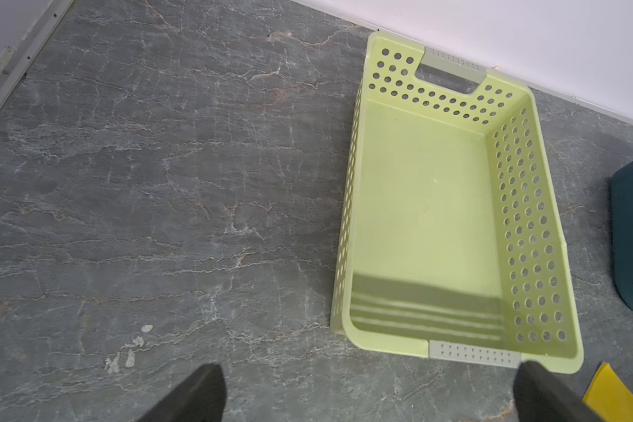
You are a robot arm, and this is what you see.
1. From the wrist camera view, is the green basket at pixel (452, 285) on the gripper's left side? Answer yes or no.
no
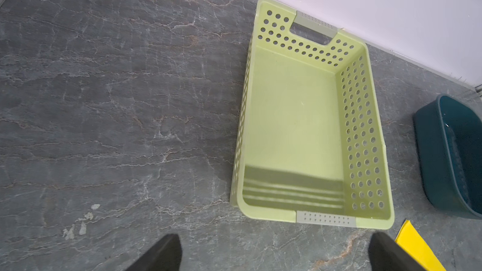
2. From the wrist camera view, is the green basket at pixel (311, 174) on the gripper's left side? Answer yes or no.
no
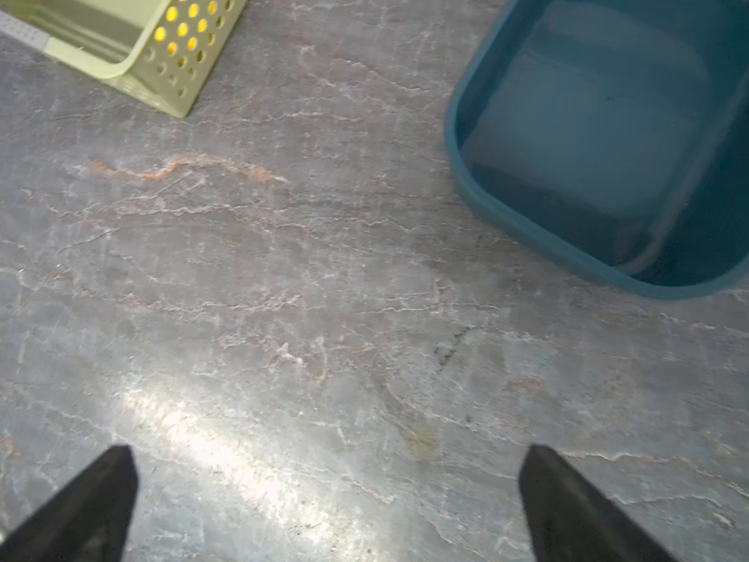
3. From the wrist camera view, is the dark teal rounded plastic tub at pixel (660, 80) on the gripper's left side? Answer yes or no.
no
